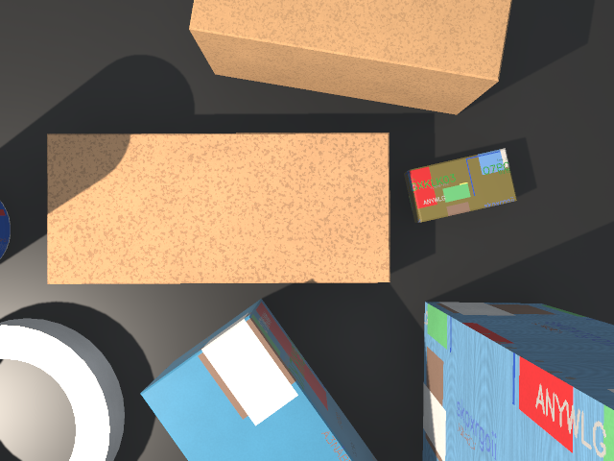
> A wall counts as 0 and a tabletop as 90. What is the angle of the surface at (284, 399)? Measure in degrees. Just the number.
90
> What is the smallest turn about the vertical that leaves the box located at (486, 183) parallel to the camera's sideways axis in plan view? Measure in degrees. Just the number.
13
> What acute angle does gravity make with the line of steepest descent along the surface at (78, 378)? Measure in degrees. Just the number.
90
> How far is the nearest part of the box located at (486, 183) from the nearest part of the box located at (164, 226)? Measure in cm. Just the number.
1.3
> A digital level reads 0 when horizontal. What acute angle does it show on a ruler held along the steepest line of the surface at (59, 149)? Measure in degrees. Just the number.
0
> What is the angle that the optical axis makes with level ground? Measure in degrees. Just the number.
90
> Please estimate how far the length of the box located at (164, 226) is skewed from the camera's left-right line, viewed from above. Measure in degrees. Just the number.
0
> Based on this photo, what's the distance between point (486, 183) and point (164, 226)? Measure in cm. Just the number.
17.4
